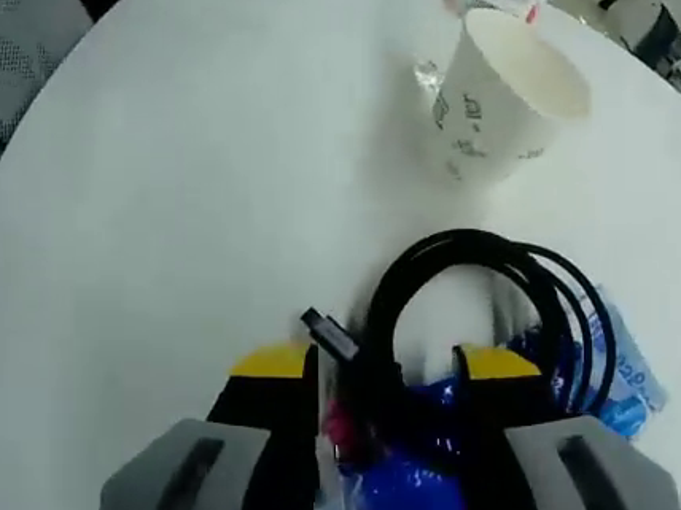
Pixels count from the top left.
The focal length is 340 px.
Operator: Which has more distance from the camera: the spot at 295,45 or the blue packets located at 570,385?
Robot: spot at 295,45
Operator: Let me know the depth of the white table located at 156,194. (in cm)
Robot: 15.1
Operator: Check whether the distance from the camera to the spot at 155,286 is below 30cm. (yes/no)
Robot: Yes
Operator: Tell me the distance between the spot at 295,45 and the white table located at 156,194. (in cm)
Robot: 13.8
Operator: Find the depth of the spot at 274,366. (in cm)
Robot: 9.6
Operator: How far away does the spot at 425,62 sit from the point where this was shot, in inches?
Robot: 8.4
